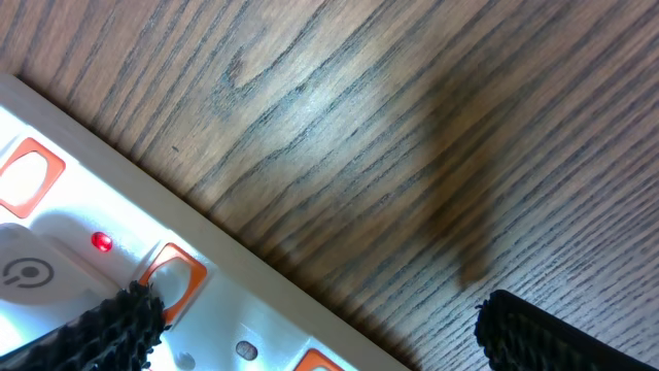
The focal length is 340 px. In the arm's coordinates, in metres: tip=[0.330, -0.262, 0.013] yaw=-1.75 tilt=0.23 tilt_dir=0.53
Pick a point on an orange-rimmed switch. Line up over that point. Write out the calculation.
Orange-rimmed switch: pixel (33, 168)
Where the gripper would land: (335, 269)
Gap right in the picture ≈ -0.089 m
Gap up in the picture ≈ 0.037 m
Picture right, in the arm's axes = (cos(yaw), sin(yaw)) = (cos(-1.75), sin(-1.75)) = (-0.178, -0.984)
Picture up, in the arm's axes = (-sin(yaw), cos(yaw)) = (0.984, -0.178)
Move = gap right * picture right + gap up * picture up = -0.089 * (-0.178, -0.984) + 0.037 * (0.984, -0.178) = (0.052, 0.081) m
Target = tip + move = (0.330, -0.262) + (0.052, 0.081) = (0.382, -0.181) m
Distance to move = sqrt(0.052^2 + 0.081^2) = 0.096 m
Lined up before moving (within 0.02 m)? 0.096 >= 0.02, so no
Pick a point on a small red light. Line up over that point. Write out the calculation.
Small red light: pixel (101, 241)
Where the gripper would land: (335, 269)
Gap right in the picture ≈ -0.067 m
Gap up in the picture ≈ 0.016 m
Picture right, in the arm's axes = (cos(yaw), sin(yaw)) = (cos(-1.75), sin(-1.75)) = (-0.178, -0.984)
Picture up, in the arm's axes = (-sin(yaw), cos(yaw)) = (0.984, -0.178)
Move = gap right * picture right + gap up * picture up = -0.067 * (-0.178, -0.984) + 0.016 * (0.984, -0.178) = (0.028, 0.063) m
Target = tip + move = (0.330, -0.262) + (0.028, 0.063) = (0.358, -0.199) m
Distance to move = sqrt(0.028^2 + 0.063^2) = 0.069 m
Lined up before moving (within 0.02 m)? 0.069 >= 0.02, so no
